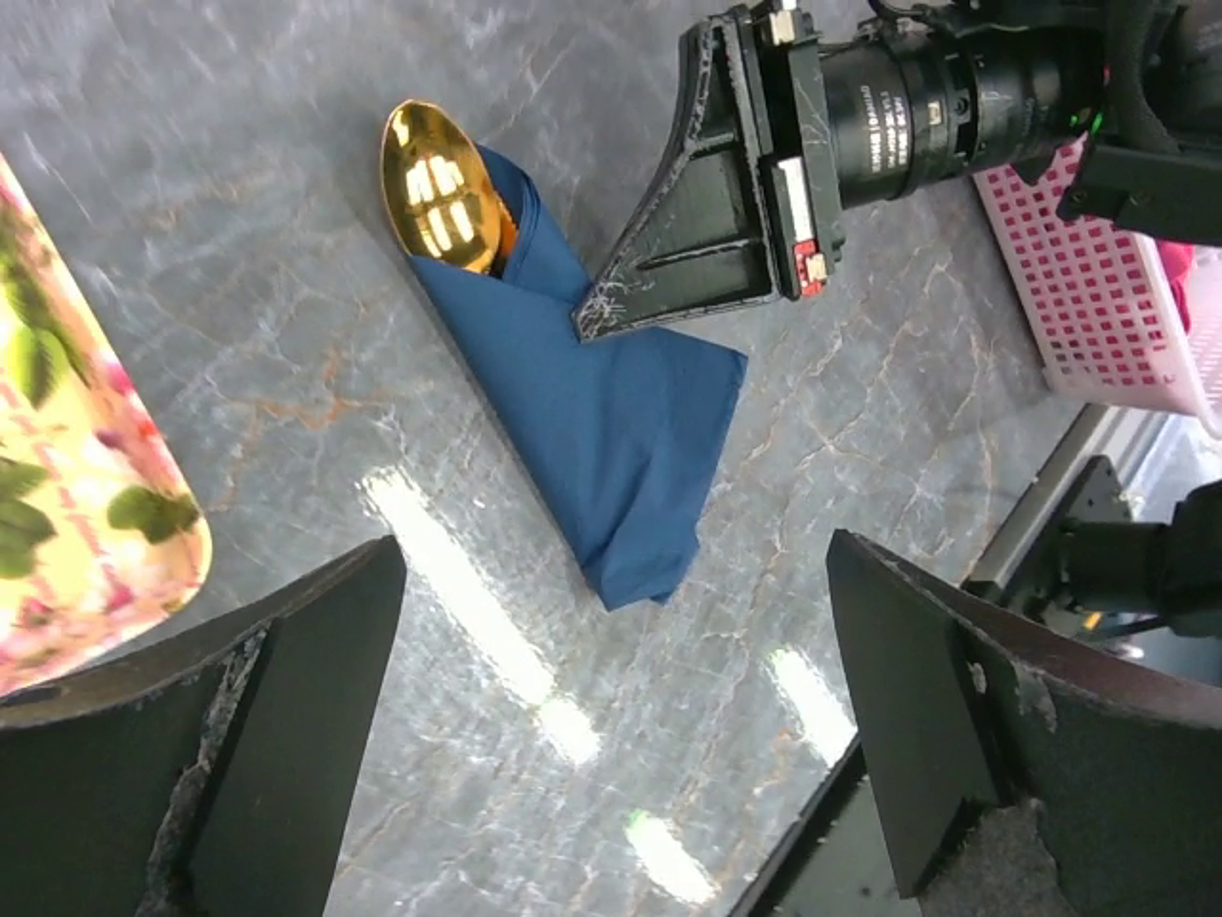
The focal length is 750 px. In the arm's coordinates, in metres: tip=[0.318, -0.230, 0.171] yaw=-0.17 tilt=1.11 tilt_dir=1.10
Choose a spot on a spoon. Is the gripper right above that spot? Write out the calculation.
Spoon: pixel (447, 211)
Where the gripper would land: (400, 563)
Offset right in the picture ≈ 0.004 m
Offset up in the picture ≈ 0.132 m
Picture right, in the arm's axes = (cos(yaw), sin(yaw)) = (cos(-0.17), sin(-0.17)) = (0.986, -0.169)
Picture up, in the arm's axes = (-sin(yaw), cos(yaw)) = (0.169, 0.986)
Move = offset right × picture right + offset up × picture up = 0.004 × (0.986, -0.169) + 0.132 × (0.169, 0.986) = (0.026, 0.129) m
Goal = tip + move = (0.318, -0.230) + (0.026, 0.129) = (0.344, -0.101) m
Length of the move = √(0.026² + 0.129²) = 0.132 m
Lined up (within 0.02 m)? 0.132 ≥ 0.02, so no
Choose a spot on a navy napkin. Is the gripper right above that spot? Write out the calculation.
Navy napkin: pixel (617, 421)
Where the gripper would land: (400, 563)
Offset right in the picture ≈ 0.083 m
Offset up in the picture ≈ 0.060 m
Picture right, in the arm's axes = (cos(yaw), sin(yaw)) = (cos(-0.17), sin(-0.17)) = (0.986, -0.169)
Picture up, in the arm's axes = (-sin(yaw), cos(yaw)) = (0.169, 0.986)
Move = offset right × picture right + offset up × picture up = 0.083 × (0.986, -0.169) + 0.060 × (0.169, 0.986) = (0.092, 0.045) m
Goal = tip + move = (0.318, -0.230) + (0.092, 0.045) = (0.410, -0.185) m
Length of the move = √(0.092² + 0.045²) = 0.102 m
Lined up (within 0.02 m)? 0.102 ≥ 0.02, so no
